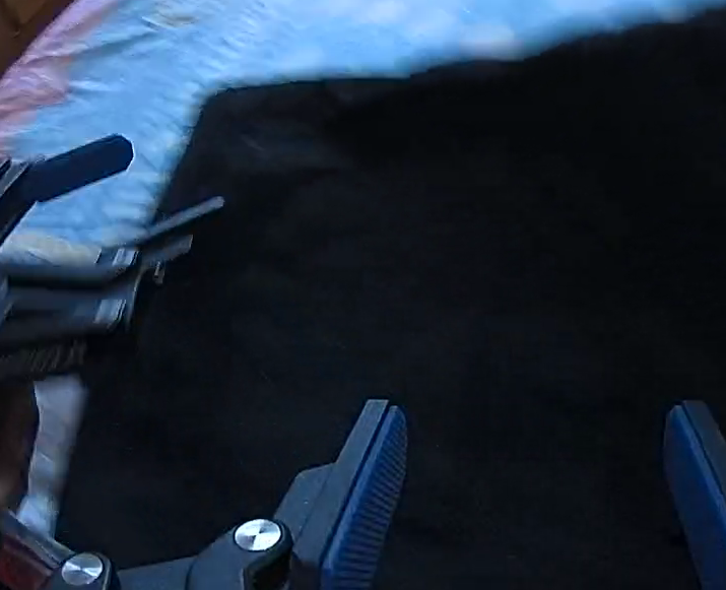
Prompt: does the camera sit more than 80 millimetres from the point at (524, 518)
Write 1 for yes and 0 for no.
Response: 1

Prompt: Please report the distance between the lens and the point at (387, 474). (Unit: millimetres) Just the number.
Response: 107

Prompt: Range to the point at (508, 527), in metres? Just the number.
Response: 0.137

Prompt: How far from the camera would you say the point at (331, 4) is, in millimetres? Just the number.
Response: 405

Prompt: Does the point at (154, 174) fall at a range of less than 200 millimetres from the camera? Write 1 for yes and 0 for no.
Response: 0

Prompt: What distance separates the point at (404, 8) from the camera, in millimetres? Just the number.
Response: 344

